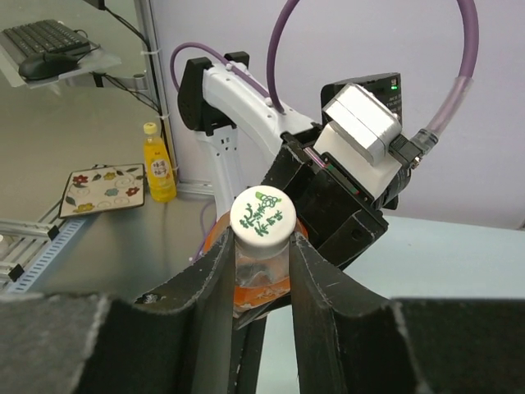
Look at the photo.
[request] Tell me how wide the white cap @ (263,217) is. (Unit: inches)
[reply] The white cap @ (263,217): about 1.1 inches.
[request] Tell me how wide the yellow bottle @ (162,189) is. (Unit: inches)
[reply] The yellow bottle @ (162,189): about 2.4 inches.
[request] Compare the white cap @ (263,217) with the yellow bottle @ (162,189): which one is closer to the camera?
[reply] The white cap, by the look of it.
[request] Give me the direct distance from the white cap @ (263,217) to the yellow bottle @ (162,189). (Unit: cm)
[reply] About 76.2 centimeters apart.
